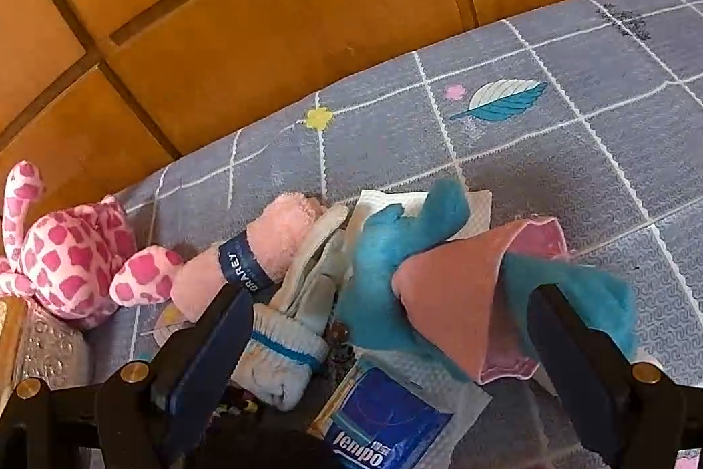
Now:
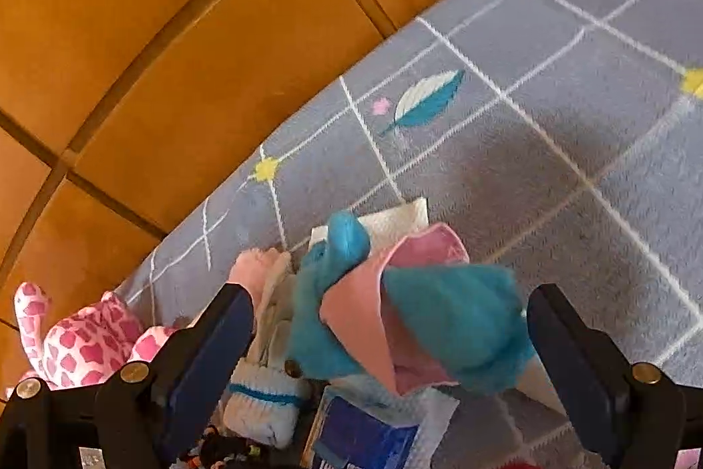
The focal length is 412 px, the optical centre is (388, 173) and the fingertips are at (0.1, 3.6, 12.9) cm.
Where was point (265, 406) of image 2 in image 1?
[281, 361]
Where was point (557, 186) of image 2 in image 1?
[620, 216]
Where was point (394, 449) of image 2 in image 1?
[429, 433]
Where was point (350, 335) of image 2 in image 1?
[429, 310]
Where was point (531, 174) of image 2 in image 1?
[598, 198]
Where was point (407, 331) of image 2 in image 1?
[510, 320]
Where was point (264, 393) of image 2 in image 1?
[285, 347]
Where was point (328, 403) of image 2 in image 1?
[363, 373]
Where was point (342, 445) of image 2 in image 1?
[370, 420]
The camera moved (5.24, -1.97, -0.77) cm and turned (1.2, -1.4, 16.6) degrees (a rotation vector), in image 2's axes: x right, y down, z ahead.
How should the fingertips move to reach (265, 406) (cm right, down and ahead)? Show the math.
Match in image 1: (281, 361)
Lens distortion: too large to triangulate
Depth ≈ 20.7 cm
Right of the camera ≈ -7.3 cm
Down from the camera ≈ 13.8 cm
Offset = (right, down, depth) - fingertips = (-7.3, 13.8, 20.7) - (0.1, 3.6, 12.9) = (-7.4, 10.2, 7.8) cm
Is that point where the fingertips would close? no
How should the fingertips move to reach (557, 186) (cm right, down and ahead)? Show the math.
Match in image 1: (620, 216)
Lens distortion: too large to triangulate
Depth ≈ 23.1 cm
Right of the camera ≈ 10.1 cm
Down from the camera ≈ 0.8 cm
Offset = (right, down, depth) - fingertips = (10.1, 0.8, 23.1) - (0.1, 3.6, 12.9) = (10.0, -2.8, 10.2) cm
Is that point where the fingertips would close? no
